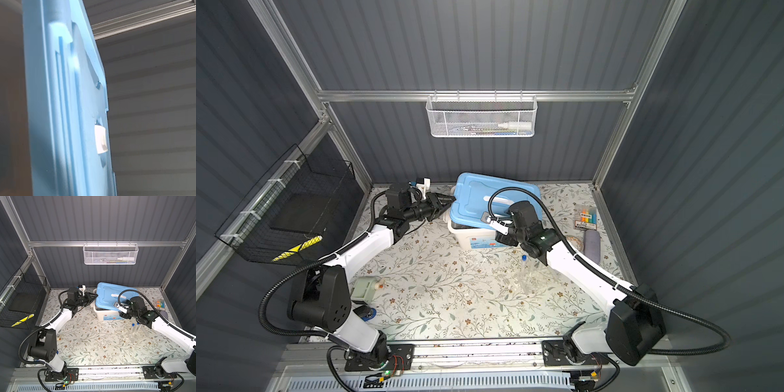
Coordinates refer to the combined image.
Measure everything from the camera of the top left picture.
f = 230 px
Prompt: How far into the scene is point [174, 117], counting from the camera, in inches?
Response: Roughly 29.3in.

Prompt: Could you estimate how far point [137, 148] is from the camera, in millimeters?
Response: Approximately 770mm.

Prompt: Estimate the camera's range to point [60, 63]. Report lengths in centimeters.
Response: 9.2cm or so.

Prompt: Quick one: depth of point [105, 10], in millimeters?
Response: It's roughly 724mm from the lens.

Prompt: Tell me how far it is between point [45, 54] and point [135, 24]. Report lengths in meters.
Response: Best guess: 0.743m.

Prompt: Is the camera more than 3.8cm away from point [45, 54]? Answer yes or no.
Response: Yes.

